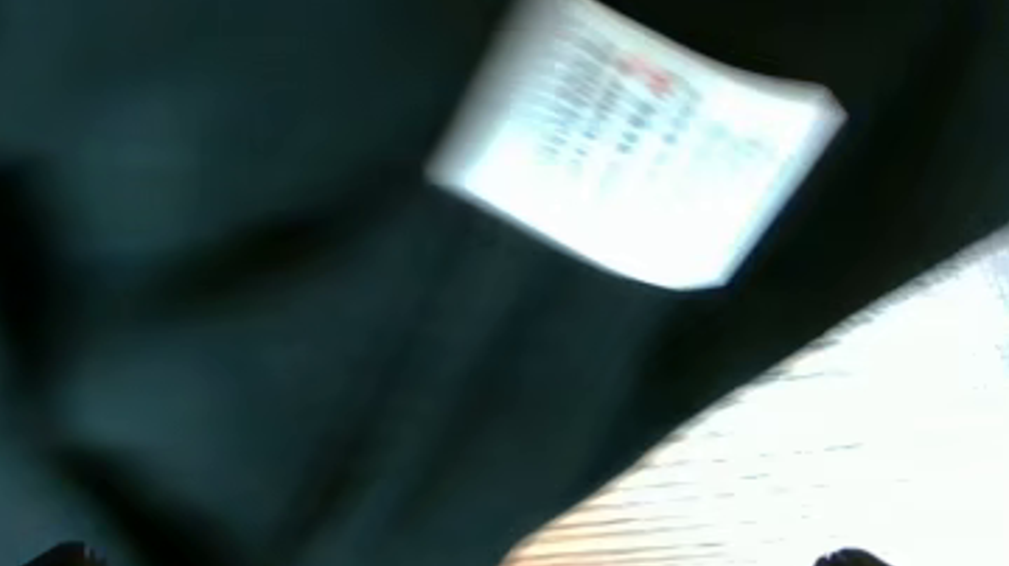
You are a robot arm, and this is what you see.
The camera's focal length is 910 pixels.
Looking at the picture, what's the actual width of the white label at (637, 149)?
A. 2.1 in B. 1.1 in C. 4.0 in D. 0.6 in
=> A. 2.1 in
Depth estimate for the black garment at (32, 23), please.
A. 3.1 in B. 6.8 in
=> B. 6.8 in
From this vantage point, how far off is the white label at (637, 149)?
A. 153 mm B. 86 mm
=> A. 153 mm
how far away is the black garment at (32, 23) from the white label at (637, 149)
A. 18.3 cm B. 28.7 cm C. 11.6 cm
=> C. 11.6 cm
